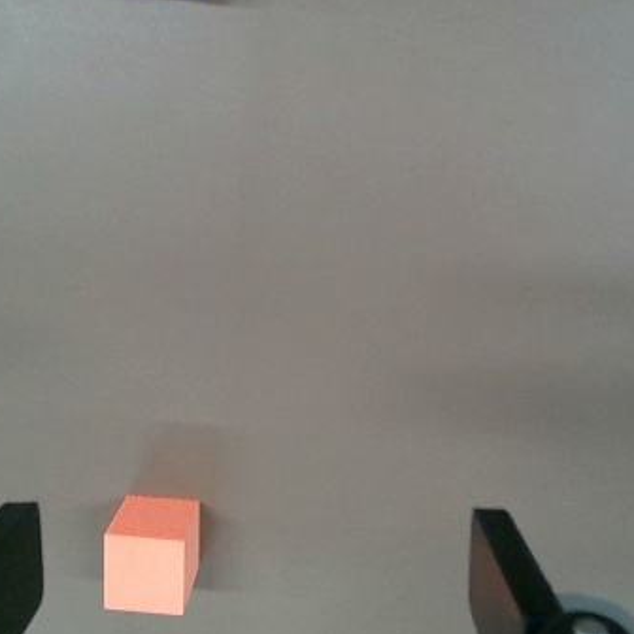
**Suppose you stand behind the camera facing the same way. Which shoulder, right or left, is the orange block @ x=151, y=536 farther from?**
right

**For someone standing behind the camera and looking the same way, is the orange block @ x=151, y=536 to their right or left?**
left

